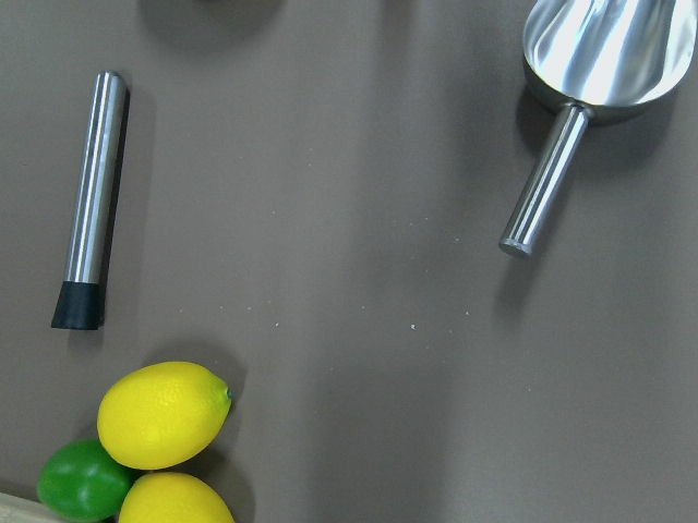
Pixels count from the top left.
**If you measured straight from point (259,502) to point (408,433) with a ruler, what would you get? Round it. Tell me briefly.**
The segment joining point (259,502) and point (408,433) has a length of 0.12 m.

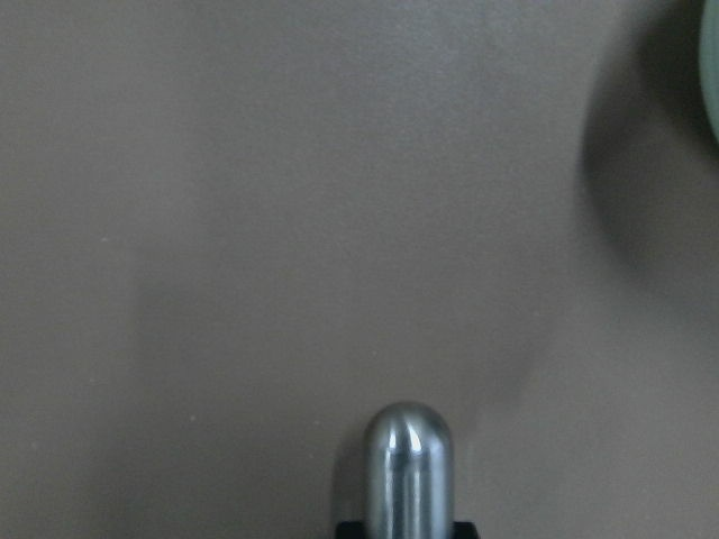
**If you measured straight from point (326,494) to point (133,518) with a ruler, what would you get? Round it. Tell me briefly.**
The segment joining point (326,494) and point (133,518) has a length of 0.06 m.

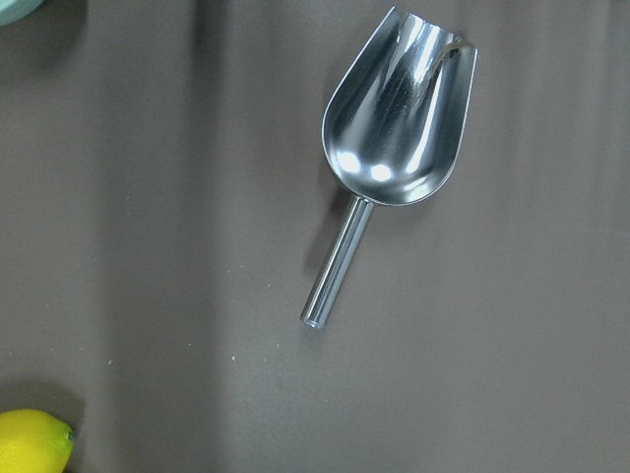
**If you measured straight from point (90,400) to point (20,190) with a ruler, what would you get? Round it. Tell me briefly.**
The segment joining point (90,400) and point (20,190) has a length of 0.17 m.

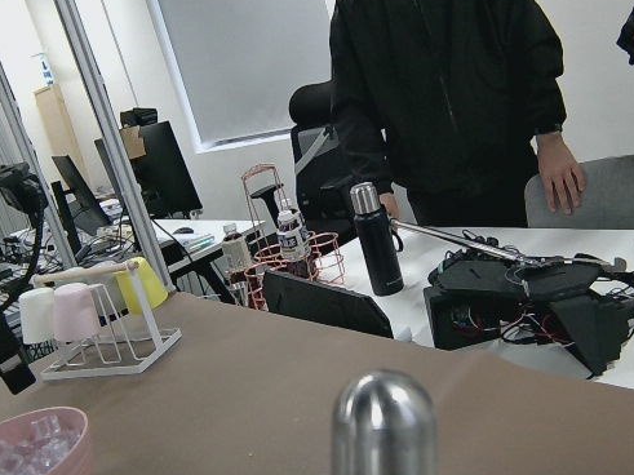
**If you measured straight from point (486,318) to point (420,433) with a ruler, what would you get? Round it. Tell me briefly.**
The segment joining point (486,318) and point (420,433) has a length of 0.91 m.

